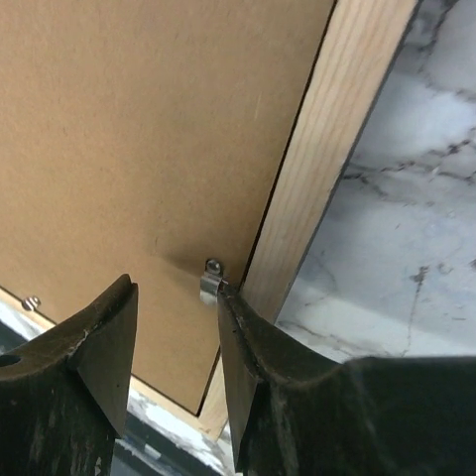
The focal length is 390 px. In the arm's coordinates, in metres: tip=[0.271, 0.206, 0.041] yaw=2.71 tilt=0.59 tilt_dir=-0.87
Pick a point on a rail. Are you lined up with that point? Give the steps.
Rail: pixel (328, 149)
Going straight down, the gripper lands at: (194, 272)
Offset right in the image ≈ 0.044 m
Offset up in the image ≈ 0.062 m
Image right, in the arm's axes = (cos(yaw), sin(yaw)) = (cos(2.71), sin(2.71)) = (-0.908, 0.418)
Image up, in the arm's axes = (-sin(yaw), cos(yaw)) = (-0.418, -0.908)
Move = offset right * image right + offset up * image up = 0.044 * (-0.908, 0.418) + 0.062 * (-0.418, -0.908) = (-0.066, -0.038) m
Goal = tip + move = (0.271, 0.206) + (-0.066, -0.038) = (0.205, 0.168) m
Length of the move = sqrt((-0.066)^2 + (-0.038)^2) = 0.076 m
Lined up (within 0.02 m)? 0.076 >= 0.02, so no
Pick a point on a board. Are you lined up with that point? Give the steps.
Board: pixel (89, 129)
Going straight down, the gripper lands at: (194, 272)
Offset right in the image ≈ -0.046 m
Offset up in the image ≈ 0.052 m
Image right, in the arm's axes = (cos(yaw), sin(yaw)) = (cos(2.71), sin(2.71)) = (-0.908, 0.418)
Image up, in the arm's axes = (-sin(yaw), cos(yaw)) = (-0.418, -0.908)
Move = offset right * image right + offset up * image up = -0.046 * (-0.908, 0.418) + 0.052 * (-0.418, -0.908) = (0.020, -0.066) m
Goal = tip + move = (0.271, 0.206) + (0.020, -0.066) = (0.291, 0.140) m
Length of the move = sqrt(0.020^2 + (-0.066)^2) = 0.069 m
Lined up (within 0.02 m)? 0.069 >= 0.02, so no
